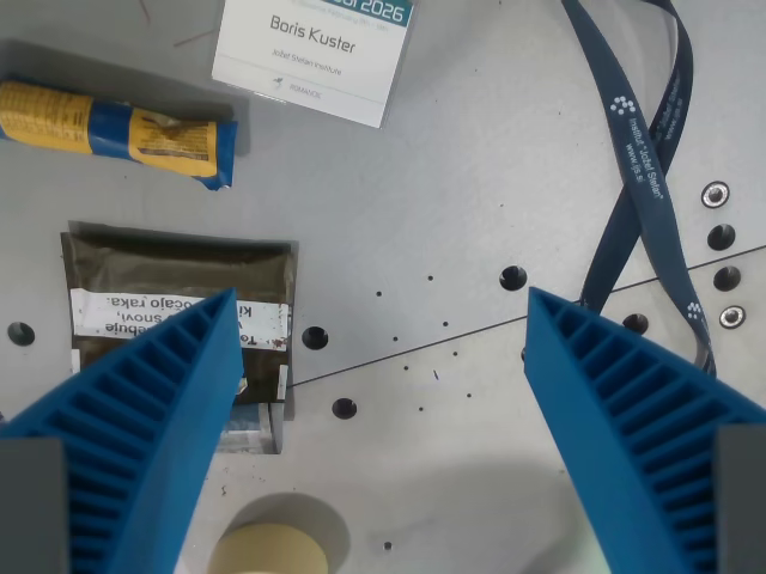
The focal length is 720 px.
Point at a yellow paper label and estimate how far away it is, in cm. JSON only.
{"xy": [171, 140], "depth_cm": 40.8}
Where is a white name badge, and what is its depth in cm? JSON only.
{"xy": [317, 54], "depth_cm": 42.0}
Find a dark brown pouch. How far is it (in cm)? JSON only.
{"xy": [180, 280], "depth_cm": 46.9}
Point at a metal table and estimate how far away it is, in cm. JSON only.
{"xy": [455, 179], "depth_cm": 45.2}
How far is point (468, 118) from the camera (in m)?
0.437
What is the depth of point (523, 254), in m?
0.474
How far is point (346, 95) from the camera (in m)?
0.430
